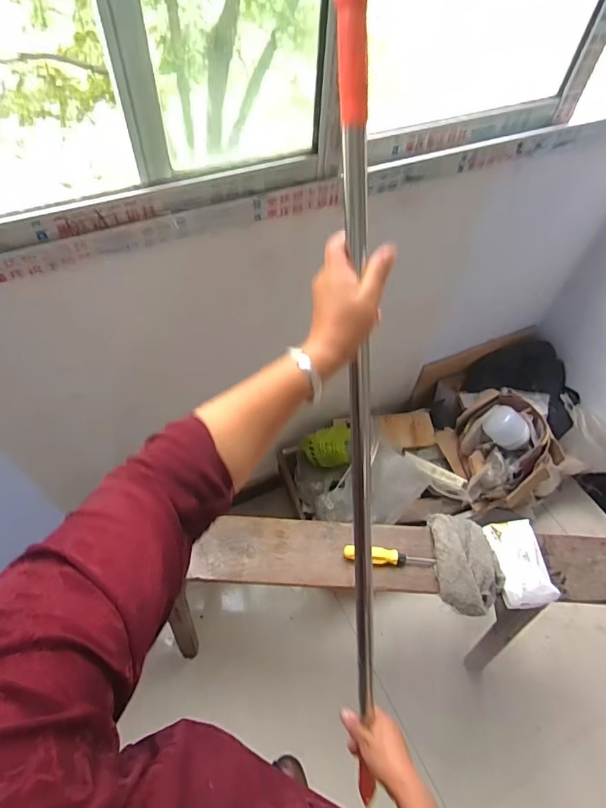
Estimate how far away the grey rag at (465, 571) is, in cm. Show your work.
Edge pixels: (459, 514), (477, 617)
Actual size ≈ 20.6 cm
Size in the image = √((477 - 459)² + (617 - 514)²) = 105 px
Focal length ≈ 450 px
Depth = focal length × actual size / size in the image = 450 × 20.6 / 105 = 88.3 cm
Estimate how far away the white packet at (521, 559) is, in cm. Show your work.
Edge pixels: (509, 521), (535, 608)
Actual size ≈ 16.9 cm
Size in the image = √((535 - 509)² + (608 - 521)²) = 91 px
Depth = focal length × actual size / size in the image = 450 × 16.9 / 91 = 83.6 cm
